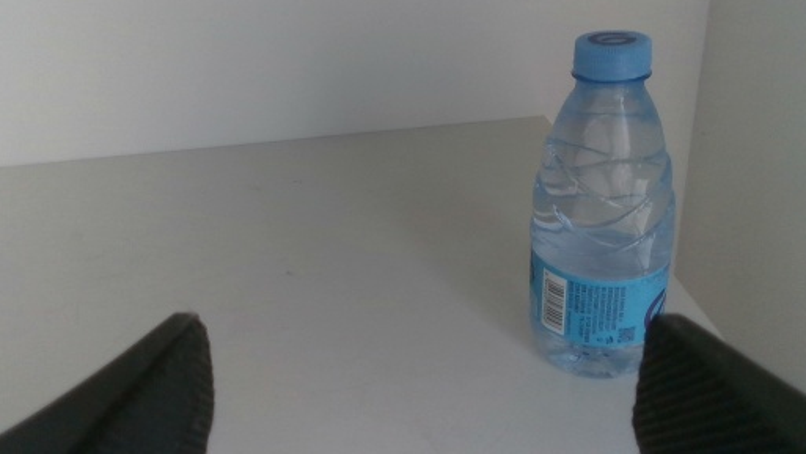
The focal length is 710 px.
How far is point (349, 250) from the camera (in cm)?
46.8
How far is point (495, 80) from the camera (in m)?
0.646
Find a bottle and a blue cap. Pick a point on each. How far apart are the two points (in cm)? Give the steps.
Bottle: at (604, 200), depth ~ 31.5 cm
Blue cap: at (611, 51), depth ~ 29.9 cm
Gap across the image ~ 6.3 cm
Depth gap = 31.5 - 29.9 = 1.6 cm
Total distance = sqrt(gap across the image**2 + depth gap**2) = sqrt(6.3**2 + 1.6**2) = 6.5 cm
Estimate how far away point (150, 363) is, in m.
0.094
